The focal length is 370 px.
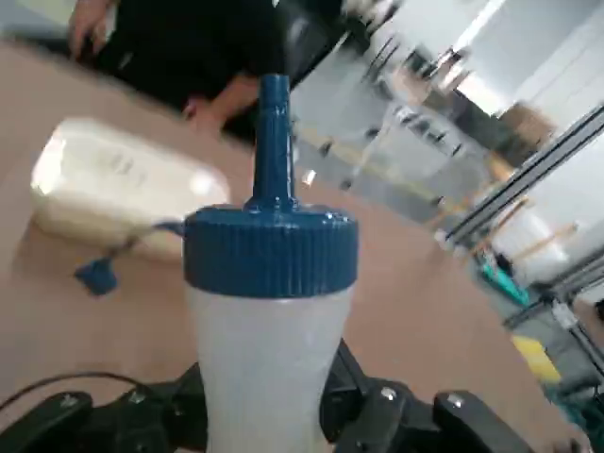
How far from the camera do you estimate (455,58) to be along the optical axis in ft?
14.752

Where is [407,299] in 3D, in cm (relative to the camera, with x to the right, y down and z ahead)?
(19.2, 13.0, 68.7)

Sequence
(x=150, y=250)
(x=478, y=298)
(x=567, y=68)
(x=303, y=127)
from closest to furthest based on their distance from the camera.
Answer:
1. (x=150, y=250)
2. (x=478, y=298)
3. (x=303, y=127)
4. (x=567, y=68)

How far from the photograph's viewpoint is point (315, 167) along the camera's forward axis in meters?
2.722

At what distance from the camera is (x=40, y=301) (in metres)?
0.330

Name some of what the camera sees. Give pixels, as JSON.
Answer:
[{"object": "transparent sauce bottle", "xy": [267, 351]}, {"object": "small blue stopper", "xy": [95, 276]}]

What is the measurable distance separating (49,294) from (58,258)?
4.4cm

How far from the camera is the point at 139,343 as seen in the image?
1.165 ft

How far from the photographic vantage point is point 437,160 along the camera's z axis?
295.6cm

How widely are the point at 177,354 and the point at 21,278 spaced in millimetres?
160

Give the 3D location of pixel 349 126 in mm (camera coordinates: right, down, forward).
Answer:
(462, -1069, 3770)

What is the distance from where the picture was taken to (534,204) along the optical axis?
3528 mm

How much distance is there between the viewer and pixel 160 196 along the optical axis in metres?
0.415

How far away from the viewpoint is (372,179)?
3185 mm

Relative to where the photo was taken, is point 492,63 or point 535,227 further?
point 492,63

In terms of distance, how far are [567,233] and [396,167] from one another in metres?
1.648

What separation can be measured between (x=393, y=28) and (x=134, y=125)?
635.7 centimetres
